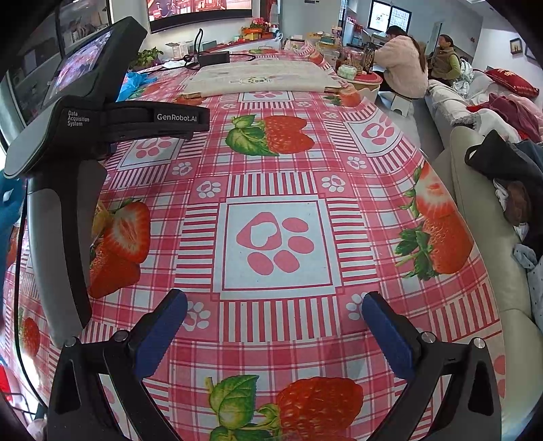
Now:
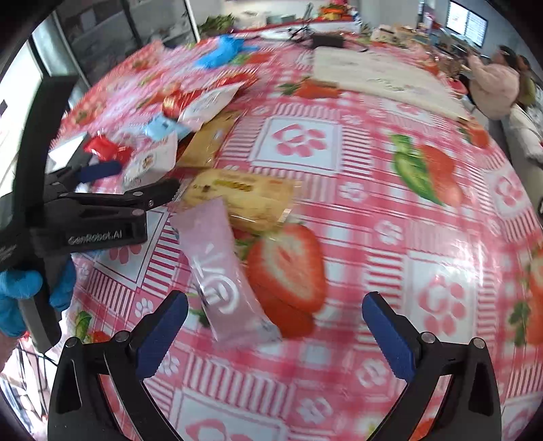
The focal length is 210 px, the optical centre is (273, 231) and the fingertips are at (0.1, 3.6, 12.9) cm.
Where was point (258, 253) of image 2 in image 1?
[110, 228]
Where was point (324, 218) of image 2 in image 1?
[156, 193]
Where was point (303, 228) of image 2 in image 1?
[140, 203]
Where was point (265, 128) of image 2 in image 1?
[134, 143]
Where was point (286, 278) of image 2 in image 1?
[124, 240]
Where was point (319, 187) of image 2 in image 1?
[157, 173]
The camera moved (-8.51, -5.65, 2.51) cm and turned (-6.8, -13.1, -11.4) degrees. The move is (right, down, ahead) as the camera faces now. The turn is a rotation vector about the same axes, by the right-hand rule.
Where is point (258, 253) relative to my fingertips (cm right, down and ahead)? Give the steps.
Same point in image 1: (110, 228)
Lens distortion: too large to triangulate
Depth ≈ 13.1 cm
Right of the camera = (x − centre x) × depth / focal length = (258 − 273) × 13.1 / 210 = -0.9 cm
Down from the camera = (y − centre y) × depth / focal length = (253 − 231) × 13.1 / 210 = 1.4 cm
Offset = (right, down, depth) − fingertips = (-0.9, 1.4, 13.1) − (0.1, 3.6, 12.9) = (-1.0, -2.2, 0.2) cm
Is that point where the fingertips would close? no
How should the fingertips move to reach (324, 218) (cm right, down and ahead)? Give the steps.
Same point in image 1: (156, 193)
Lens distortion: too large to triangulate
Depth ≈ 13.7 cm
Right of the camera = (x − centre x) × depth / focal length = (324 − 273) × 13.7 / 210 = 3.3 cm
Down from the camera = (y − centre y) × depth / focal length = (218 − 231) × 13.7 / 210 = -0.8 cm
Offset = (right, down, depth) − fingertips = (3.3, -0.8, 13.7) − (0.1, 3.6, 12.9) = (3.2, -4.4, 0.8) cm
Is that point where the fingertips would close? no
